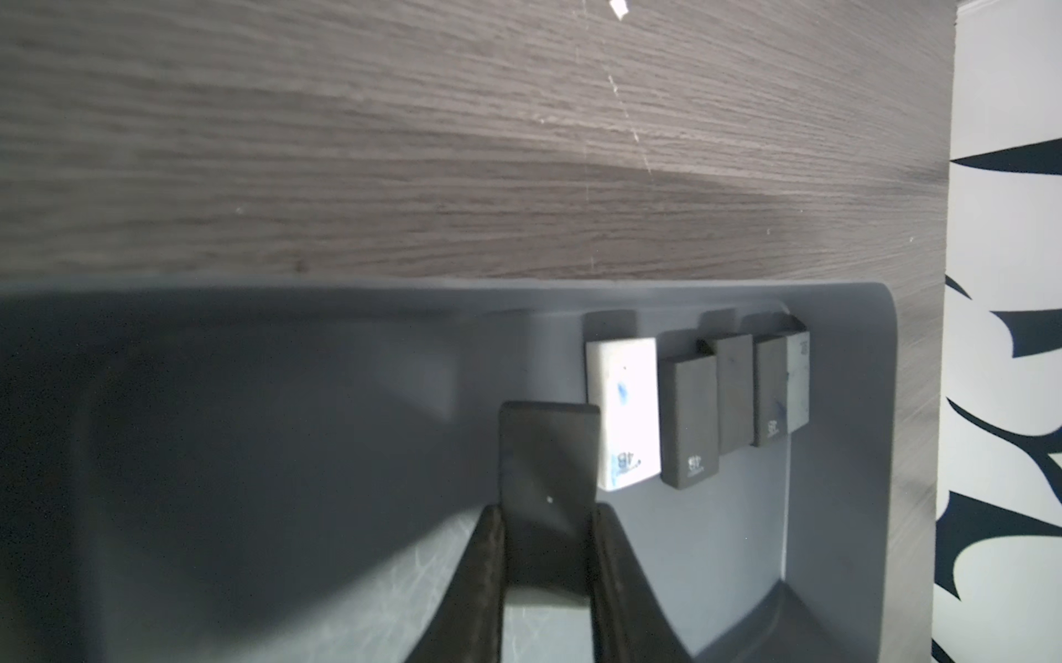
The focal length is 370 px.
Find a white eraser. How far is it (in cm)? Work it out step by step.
Position in the image: (621, 362)
Edges: (620, 340), (626, 486)
Size in the image = √((626 − 620)² + (486 − 340)²) = 146 px
Real size ≈ 4.5 cm
Distance from the camera = focal length × real size ÷ size in the image = 370 × 4.5 ÷ 146 = 11.4 cm
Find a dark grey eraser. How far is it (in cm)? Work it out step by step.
Position in the image: (687, 390)
Edges: (686, 358), (691, 485)
Size in the image = √((691 − 686)² + (485 − 358)²) = 127 px
Real size ≈ 4.6 cm
Distance from the camera = focal length × real size ÷ size in the image = 370 × 4.6 ÷ 127 = 13.4 cm
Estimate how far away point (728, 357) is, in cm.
15.2
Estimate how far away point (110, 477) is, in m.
0.069
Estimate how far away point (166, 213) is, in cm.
7.1
